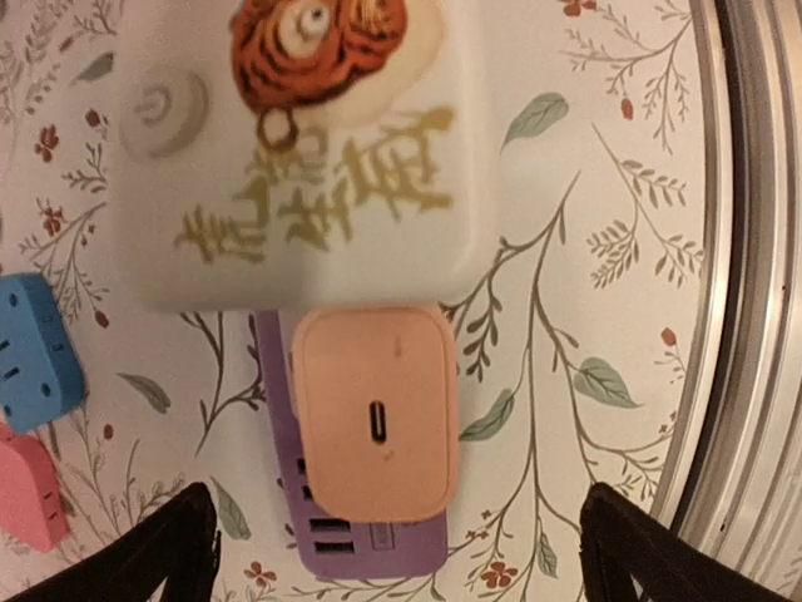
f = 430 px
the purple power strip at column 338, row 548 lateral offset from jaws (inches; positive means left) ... +0.8
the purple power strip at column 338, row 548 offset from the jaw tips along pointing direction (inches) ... 0.5
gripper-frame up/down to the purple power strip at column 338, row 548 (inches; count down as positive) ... +1.6
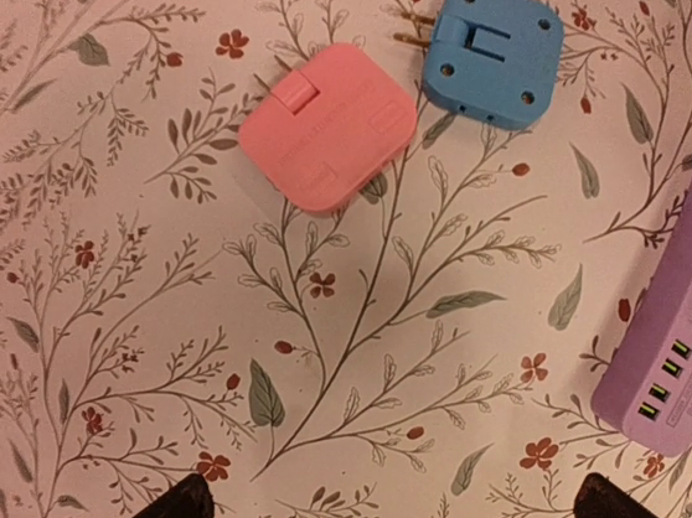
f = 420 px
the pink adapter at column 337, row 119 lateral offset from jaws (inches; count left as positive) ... +0.9
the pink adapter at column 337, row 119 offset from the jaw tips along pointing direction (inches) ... 4.3
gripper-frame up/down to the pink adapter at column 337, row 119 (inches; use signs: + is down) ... -3.2
